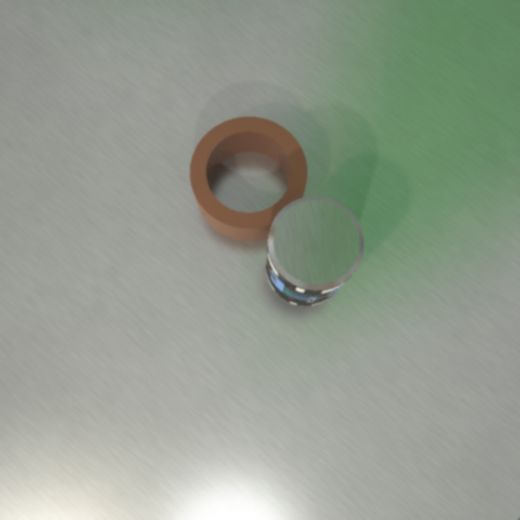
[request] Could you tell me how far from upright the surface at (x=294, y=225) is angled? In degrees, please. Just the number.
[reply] 90
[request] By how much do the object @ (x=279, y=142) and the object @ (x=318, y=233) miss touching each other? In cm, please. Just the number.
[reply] 0.5
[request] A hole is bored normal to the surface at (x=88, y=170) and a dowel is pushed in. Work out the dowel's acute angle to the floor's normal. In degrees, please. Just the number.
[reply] 0
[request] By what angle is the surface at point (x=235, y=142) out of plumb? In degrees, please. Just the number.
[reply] 0
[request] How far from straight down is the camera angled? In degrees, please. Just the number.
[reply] 11
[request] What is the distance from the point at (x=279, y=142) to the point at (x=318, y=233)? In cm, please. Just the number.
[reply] 12.0
